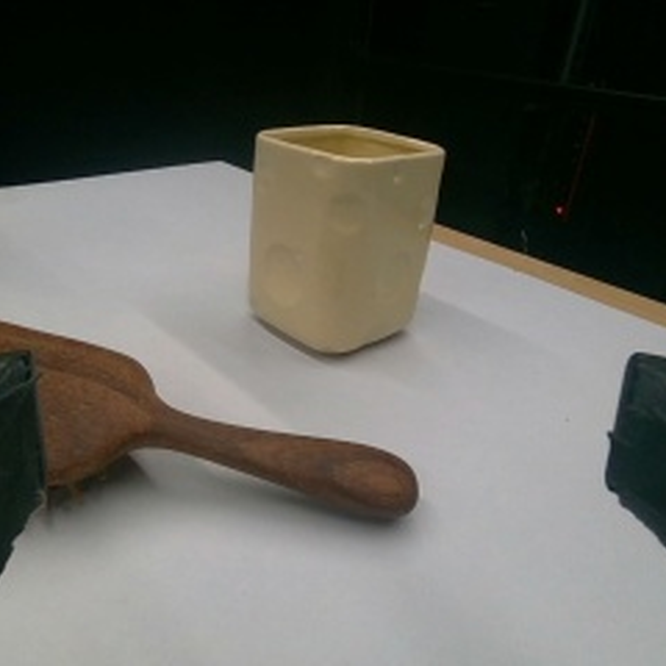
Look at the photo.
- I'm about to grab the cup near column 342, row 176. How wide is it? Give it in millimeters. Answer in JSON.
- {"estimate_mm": 98}
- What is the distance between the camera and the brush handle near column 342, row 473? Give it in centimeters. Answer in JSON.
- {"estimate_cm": 22}
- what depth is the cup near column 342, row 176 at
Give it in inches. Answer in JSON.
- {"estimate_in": 11}
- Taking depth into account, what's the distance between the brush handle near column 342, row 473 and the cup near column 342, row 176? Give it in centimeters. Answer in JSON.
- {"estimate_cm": 14}
